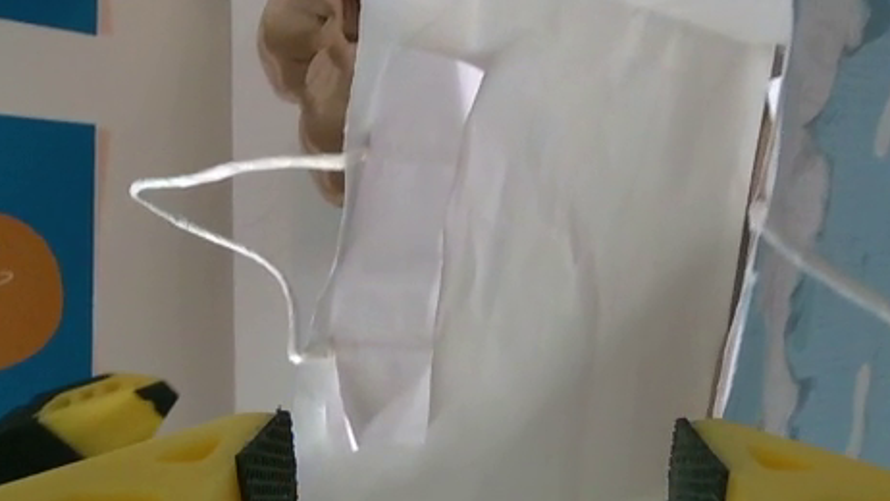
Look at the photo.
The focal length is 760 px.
pixel of the bag	573,158
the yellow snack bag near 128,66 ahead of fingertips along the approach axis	not in this picture
